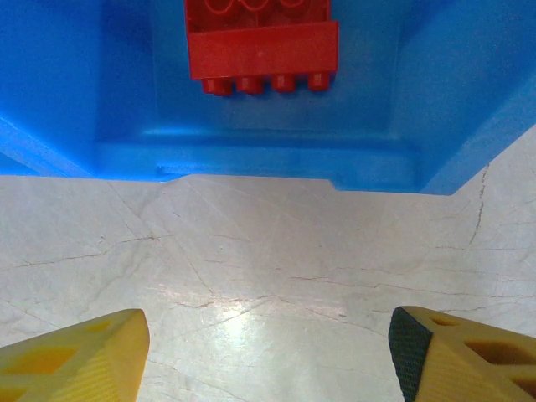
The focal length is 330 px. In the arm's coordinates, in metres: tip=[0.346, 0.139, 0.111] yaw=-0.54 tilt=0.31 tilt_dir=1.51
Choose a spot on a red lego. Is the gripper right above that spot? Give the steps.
Red lego: at (244, 42)
Spot straight below the gripper: (293, 232)
Gap right in the image ≈ -0.018 m
Gap up in the image ≈ 0.092 m
Image right, in the arm's axes = (cos(yaw), sin(yaw)) = (cos(-0.54), sin(-0.54)) = (0.858, -0.514)
Image up, in the arm's axes = (-sin(yaw), cos(yaw)) = (0.514, 0.858)
Move = gap right × image right + gap up × image up = -0.018 × (0.858, -0.514) + 0.092 × (0.514, 0.858) = (0.032, 0.088) m
Goal = tip + move = (0.346, 0.139) + (0.032, 0.088) = (0.378, 0.227) m
Length of the move = √(0.032² + 0.088²) = 0.094 m
Lined up (within 0.02 m)? 0.094 ≥ 0.02, so no
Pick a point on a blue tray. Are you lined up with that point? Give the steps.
Blue tray: at (432, 92)
Spot straight below the gripper: (293, 232)
Gap right in the image ≈ 0.050 m
Gap up in the image ≈ 0.066 m
Image right, in the arm's axes = (cos(yaw), sin(yaw)) = (cos(-0.54), sin(-0.54)) = (0.858, -0.514)
Image up, in the arm's axes = (-sin(yaw), cos(yaw)) = (0.514, 0.858)
Move = gap right × image right + gap up × image up = 0.050 × (0.858, -0.514) + 0.066 × (0.514, 0.858) = (0.077, 0.031) m
Goal = tip + move = (0.346, 0.139) + (0.077, 0.031) = (0.423, 0.170) m
Length of the move = √(0.077² + 0.031²) = 0.083 m
Lined up (within 0.02 m)? 0.083 ≥ 0.02, so no
